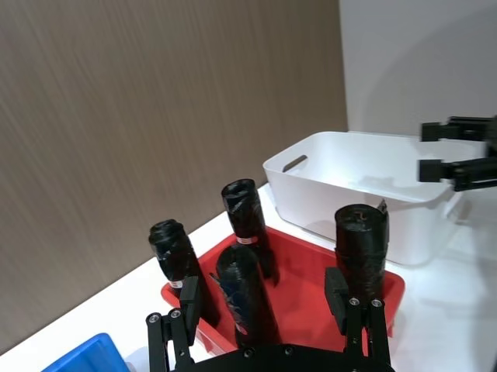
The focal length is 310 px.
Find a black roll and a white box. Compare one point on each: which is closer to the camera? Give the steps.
Black roll: pixel (361, 248), depth ≈ 27.5 cm
White box: pixel (330, 170), depth ≈ 66.8 cm
Comparison: 27.5 < 66.8
Closer to the camera: black roll
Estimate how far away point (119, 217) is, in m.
0.521
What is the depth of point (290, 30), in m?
0.705
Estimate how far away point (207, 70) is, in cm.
58.0
